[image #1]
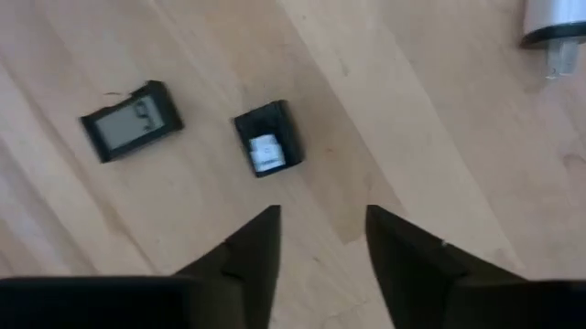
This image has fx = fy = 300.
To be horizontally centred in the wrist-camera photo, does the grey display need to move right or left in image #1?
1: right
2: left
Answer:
1
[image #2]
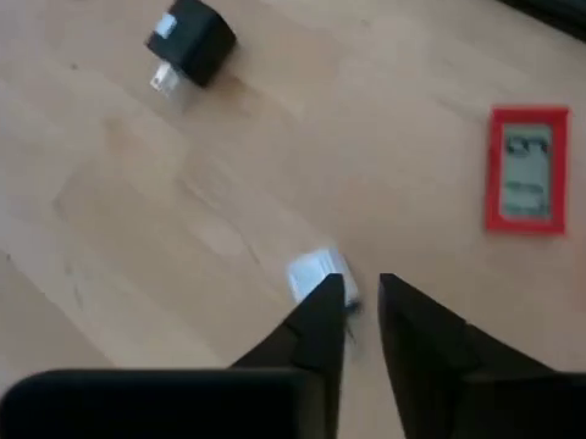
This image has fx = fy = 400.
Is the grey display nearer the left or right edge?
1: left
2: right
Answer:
2
